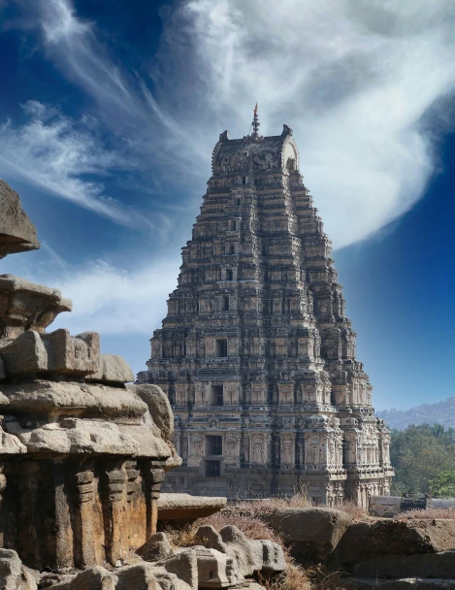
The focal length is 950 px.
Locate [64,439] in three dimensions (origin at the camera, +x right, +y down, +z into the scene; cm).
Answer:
(-116, 102, 669)

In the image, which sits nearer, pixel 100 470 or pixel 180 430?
pixel 100 470

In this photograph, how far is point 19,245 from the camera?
832cm

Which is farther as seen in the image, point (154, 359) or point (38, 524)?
point (154, 359)

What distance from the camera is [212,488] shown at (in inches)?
1773

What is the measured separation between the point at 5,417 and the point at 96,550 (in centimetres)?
121

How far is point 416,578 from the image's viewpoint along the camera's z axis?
8695 millimetres

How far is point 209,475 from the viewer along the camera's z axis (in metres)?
45.7

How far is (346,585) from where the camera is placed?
29.4 ft

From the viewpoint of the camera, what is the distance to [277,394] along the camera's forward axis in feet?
152

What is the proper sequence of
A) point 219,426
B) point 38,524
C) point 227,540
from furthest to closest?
point 219,426 → point 227,540 → point 38,524

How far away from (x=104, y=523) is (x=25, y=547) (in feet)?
2.28

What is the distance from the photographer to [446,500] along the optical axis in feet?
116

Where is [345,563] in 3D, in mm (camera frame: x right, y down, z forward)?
(1172, 2655, 9342)

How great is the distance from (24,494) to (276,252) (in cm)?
4229

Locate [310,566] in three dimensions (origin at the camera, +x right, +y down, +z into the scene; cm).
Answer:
(82, 267, 928)

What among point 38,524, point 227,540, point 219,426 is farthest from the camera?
point 219,426

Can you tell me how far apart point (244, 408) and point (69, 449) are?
130 feet

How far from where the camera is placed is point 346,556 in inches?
369

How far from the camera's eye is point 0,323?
770 centimetres

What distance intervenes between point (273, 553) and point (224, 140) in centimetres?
4528

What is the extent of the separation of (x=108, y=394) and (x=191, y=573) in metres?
1.61
